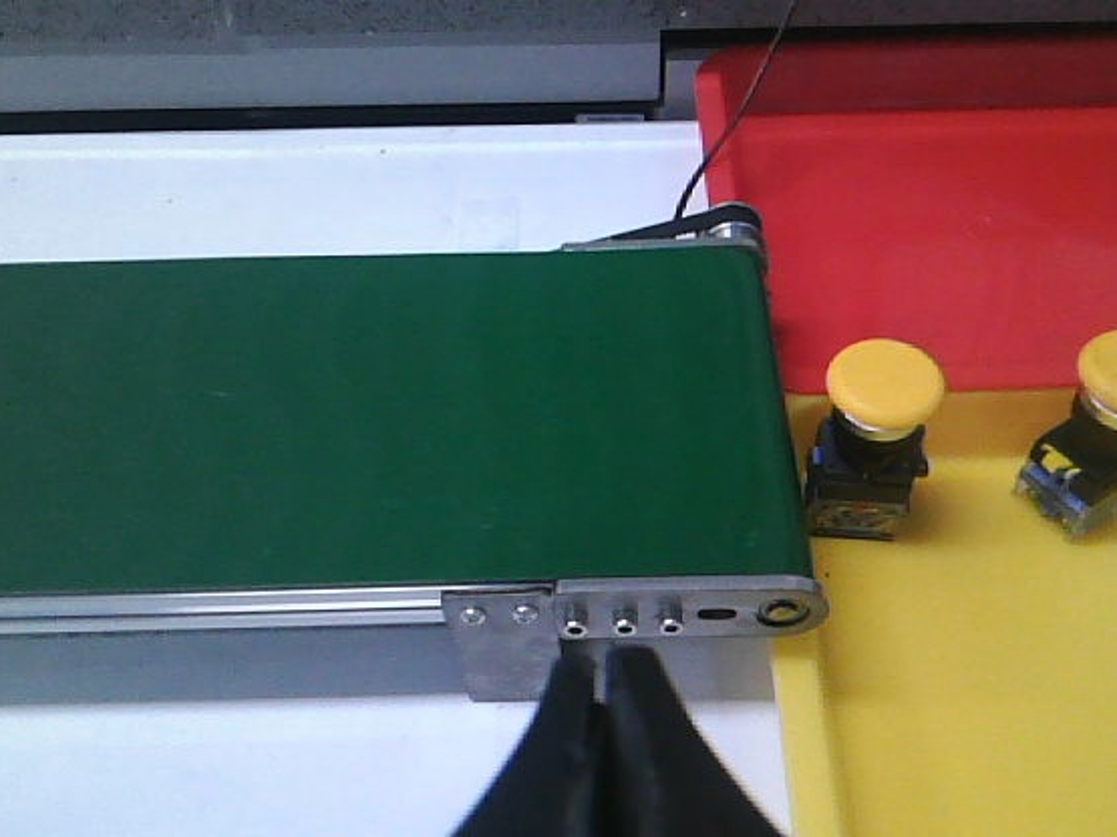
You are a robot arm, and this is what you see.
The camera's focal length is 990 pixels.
In the camera image, is the red plastic tray near (983, 200) up or down from the yellow button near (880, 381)?
Answer: up
What vertical direction in the picture is the yellow tray near (1015, 709) from the yellow button, up or down?
Answer: down
Is a finger opening of 3.4 inches too small for the yellow button? Write 1 for yes and 0 for no.
Answer: 0
Okay, so there's the yellow button. Is the red plastic tray near (983, 200) closer to the camera than that, or farther?
Answer: farther
Answer farther or closer: relative to the camera, which way must the yellow tray near (1015, 709) move to reach the red plastic tray near (983, 200)?
Answer: farther
